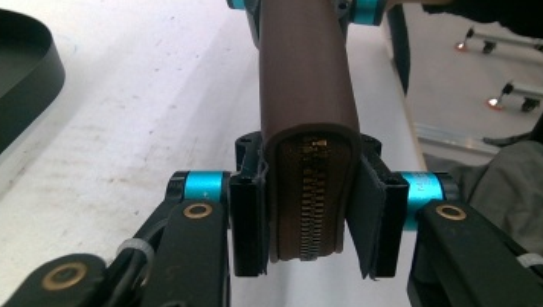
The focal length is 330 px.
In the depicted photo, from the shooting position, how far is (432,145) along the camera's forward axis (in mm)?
1341

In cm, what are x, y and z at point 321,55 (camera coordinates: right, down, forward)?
(1.4, -2.8, 9.6)

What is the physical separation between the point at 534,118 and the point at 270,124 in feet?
6.390

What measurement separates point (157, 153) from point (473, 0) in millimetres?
306

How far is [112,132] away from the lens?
0.237 m

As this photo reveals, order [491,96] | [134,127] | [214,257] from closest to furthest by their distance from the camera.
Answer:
[214,257] → [134,127] → [491,96]

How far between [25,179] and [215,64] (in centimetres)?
17.7

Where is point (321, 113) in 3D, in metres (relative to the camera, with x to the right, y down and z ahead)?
(0.013, -0.010, 0.085)

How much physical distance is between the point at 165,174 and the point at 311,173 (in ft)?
0.482

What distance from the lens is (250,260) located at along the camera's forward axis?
88 millimetres

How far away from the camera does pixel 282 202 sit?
0.096 meters

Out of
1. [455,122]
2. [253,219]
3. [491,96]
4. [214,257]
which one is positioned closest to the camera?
[214,257]

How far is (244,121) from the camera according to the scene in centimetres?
25.9

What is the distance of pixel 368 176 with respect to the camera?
0.086 m

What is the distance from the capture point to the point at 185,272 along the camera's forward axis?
5.6 cm

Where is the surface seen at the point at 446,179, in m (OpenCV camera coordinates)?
(0.047, 0.007, 0.087)

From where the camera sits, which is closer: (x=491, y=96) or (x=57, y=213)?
(x=57, y=213)

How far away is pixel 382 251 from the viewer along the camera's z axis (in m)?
0.083

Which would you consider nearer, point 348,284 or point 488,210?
point 348,284

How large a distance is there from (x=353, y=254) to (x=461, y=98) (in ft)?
5.603

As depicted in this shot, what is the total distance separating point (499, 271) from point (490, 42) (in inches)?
98.39

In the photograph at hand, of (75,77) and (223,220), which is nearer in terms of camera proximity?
(223,220)

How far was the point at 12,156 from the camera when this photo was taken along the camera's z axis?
21.3cm
